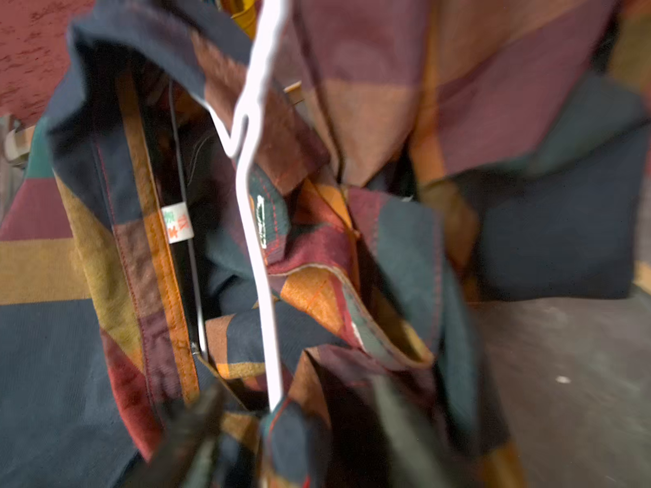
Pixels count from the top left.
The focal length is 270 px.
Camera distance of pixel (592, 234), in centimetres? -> About 20.4 centimetres
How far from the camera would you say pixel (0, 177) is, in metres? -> About 0.365 metres
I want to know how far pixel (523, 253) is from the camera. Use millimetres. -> About 228 millimetres
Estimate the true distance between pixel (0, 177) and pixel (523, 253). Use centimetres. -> About 67.0 centimetres
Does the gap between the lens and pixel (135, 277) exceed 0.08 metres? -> Yep
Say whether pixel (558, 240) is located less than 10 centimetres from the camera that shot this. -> Nope
